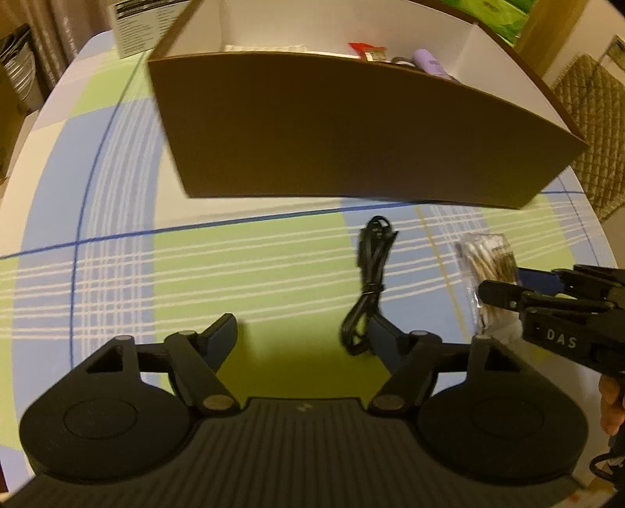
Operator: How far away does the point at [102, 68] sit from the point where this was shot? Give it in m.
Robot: About 0.276 meters.
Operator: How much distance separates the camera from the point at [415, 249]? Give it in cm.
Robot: It's about 22.0 centimeters away.
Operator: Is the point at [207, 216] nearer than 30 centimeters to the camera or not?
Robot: Yes.
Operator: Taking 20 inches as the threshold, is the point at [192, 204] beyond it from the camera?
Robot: No.
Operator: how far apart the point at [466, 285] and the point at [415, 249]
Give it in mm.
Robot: I get 55 millimeters.
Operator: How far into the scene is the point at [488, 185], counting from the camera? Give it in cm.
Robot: Close to 21.6 centimeters.
